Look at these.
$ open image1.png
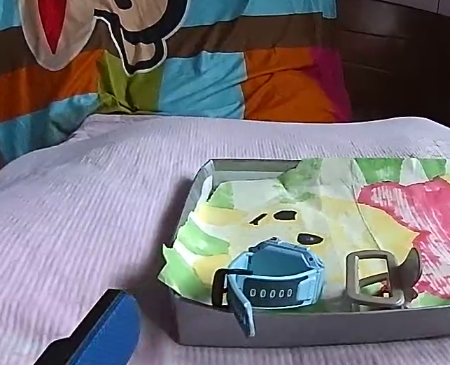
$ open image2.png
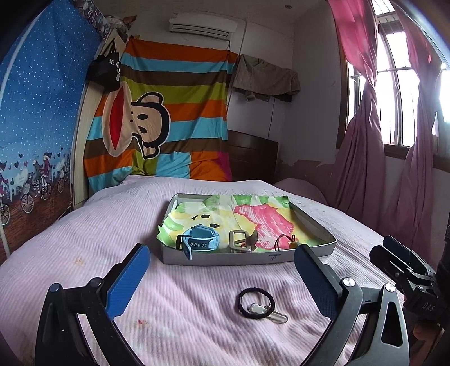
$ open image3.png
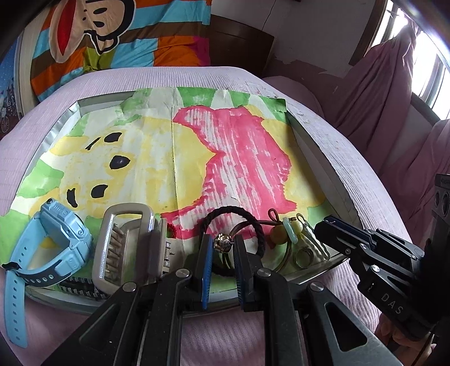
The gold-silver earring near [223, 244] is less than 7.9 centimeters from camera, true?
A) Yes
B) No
B)
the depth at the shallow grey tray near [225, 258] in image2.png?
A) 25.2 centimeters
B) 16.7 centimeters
A)
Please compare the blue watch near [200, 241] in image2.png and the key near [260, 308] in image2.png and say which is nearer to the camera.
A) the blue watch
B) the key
B)
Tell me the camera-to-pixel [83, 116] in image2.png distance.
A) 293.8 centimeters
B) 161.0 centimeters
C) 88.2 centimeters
C)
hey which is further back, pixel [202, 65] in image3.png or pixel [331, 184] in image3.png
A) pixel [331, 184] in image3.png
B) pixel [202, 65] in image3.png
B)
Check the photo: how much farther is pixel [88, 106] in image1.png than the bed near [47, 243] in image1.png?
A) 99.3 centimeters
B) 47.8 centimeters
A)
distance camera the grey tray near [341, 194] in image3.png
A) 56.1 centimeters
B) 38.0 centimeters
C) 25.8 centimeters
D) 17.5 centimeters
D)
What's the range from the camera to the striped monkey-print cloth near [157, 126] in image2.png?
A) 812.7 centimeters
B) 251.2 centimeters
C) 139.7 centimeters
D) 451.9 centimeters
C)
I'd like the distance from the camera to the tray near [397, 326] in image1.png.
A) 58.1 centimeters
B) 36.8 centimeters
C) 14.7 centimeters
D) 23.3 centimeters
D)
